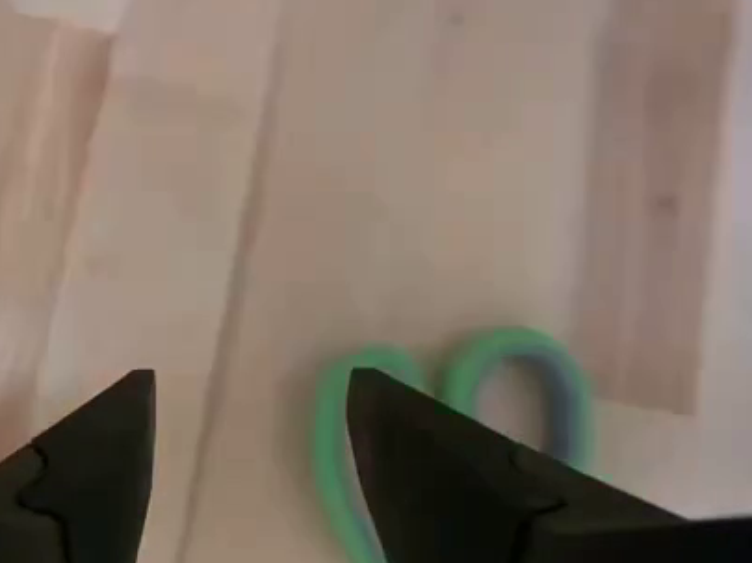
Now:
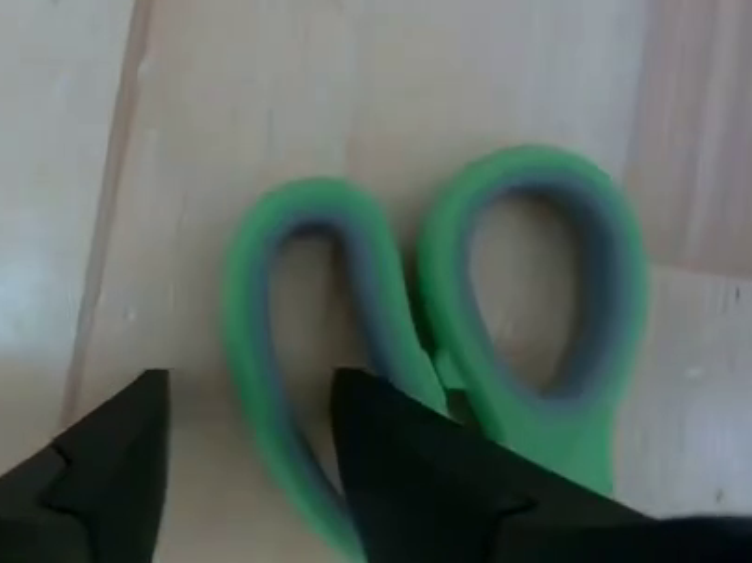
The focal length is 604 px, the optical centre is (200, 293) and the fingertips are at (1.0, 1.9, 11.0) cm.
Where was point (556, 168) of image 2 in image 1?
[533, 344]
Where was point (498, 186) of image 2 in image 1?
[496, 354]
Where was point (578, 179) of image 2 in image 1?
[547, 351]
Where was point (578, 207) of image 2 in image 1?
[547, 371]
